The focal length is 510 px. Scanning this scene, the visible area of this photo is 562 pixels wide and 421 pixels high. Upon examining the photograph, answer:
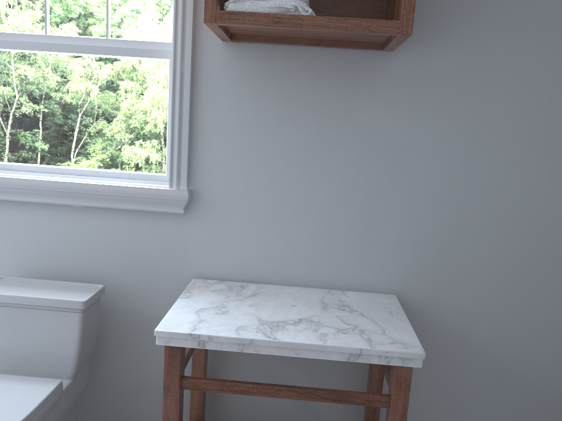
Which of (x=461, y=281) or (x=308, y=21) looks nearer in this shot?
(x=308, y=21)

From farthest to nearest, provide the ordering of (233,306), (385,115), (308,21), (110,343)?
(110,343)
(385,115)
(233,306)
(308,21)

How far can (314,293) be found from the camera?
1.99 meters

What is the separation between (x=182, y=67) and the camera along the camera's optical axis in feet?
6.36

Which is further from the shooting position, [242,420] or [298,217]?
[242,420]

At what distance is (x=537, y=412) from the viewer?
2112 mm

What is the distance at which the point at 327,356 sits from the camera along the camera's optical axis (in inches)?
60.6

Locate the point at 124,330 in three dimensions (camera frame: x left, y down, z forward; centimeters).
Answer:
(67, 51, 215)

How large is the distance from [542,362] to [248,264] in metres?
1.27

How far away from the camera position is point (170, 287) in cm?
211

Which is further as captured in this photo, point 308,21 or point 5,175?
point 5,175

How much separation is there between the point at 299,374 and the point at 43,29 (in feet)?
45.3

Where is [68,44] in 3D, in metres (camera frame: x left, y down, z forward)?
(0.84, -0.66, 2.00)

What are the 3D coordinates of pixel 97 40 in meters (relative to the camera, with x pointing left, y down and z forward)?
(0.73, -0.68, 2.02)

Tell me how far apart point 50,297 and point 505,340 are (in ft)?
5.86

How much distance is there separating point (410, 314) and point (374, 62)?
3.33 ft

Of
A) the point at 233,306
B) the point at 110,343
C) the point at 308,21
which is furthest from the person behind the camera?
the point at 110,343

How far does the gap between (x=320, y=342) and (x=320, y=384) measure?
0.68 meters

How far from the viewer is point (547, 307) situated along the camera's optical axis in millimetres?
2037

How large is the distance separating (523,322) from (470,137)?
0.78 meters

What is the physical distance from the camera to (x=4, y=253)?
6.95ft

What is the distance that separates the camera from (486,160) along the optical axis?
1953 mm

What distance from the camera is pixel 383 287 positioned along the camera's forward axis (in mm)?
2058
